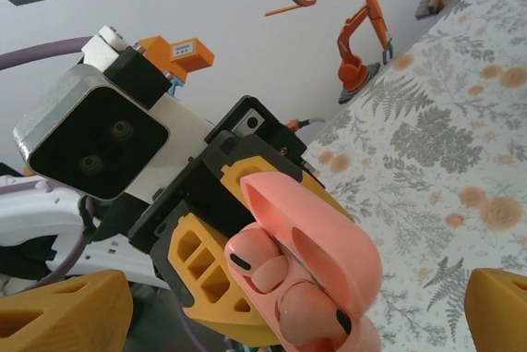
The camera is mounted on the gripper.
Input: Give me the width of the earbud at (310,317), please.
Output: around 1.6 cm
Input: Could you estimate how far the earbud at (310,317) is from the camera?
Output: around 9.6 cm
